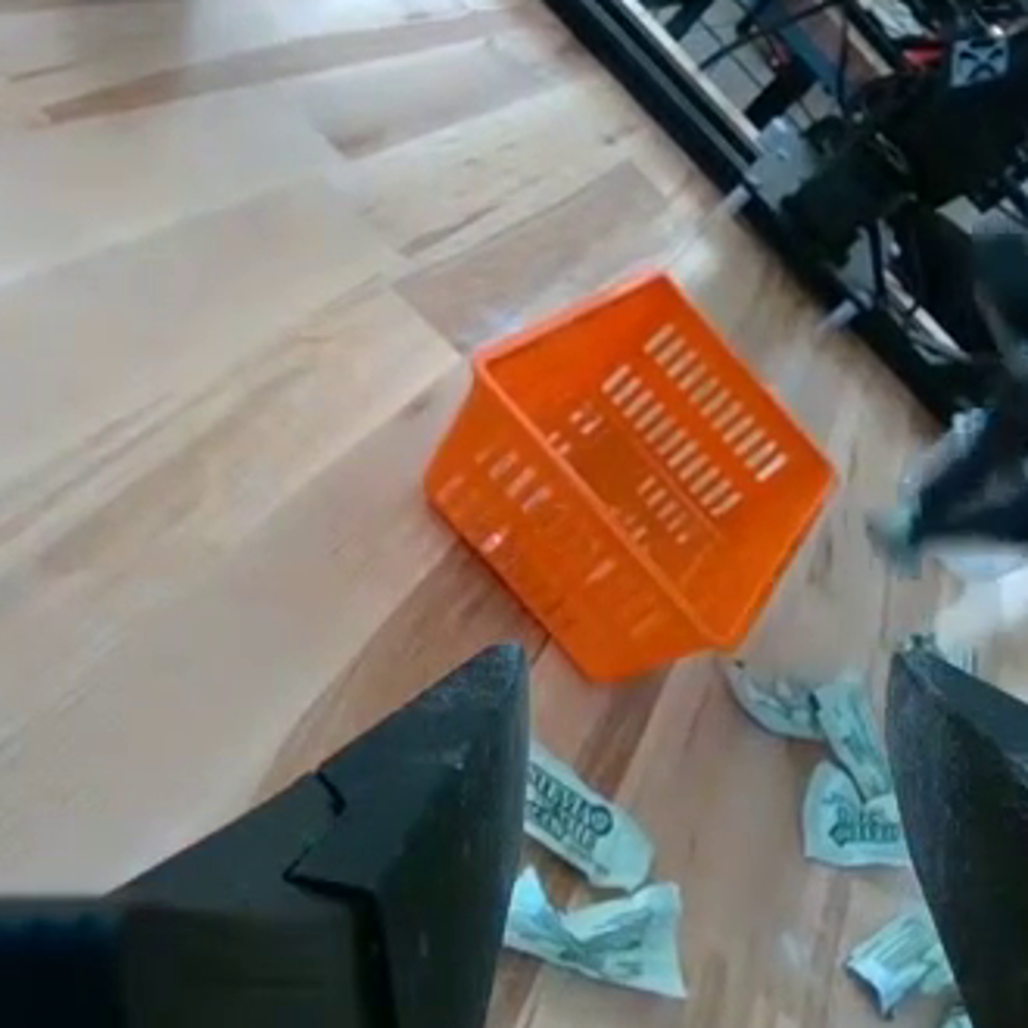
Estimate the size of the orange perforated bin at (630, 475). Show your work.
True size ≈ 11.9 cm
Edge pixels: (501, 337), (759, 624)
Apparent size = √((759 - 501)² + (624 - 337)²) = 386 px
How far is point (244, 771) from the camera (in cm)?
23.7
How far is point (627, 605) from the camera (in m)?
0.307
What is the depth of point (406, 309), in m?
0.378
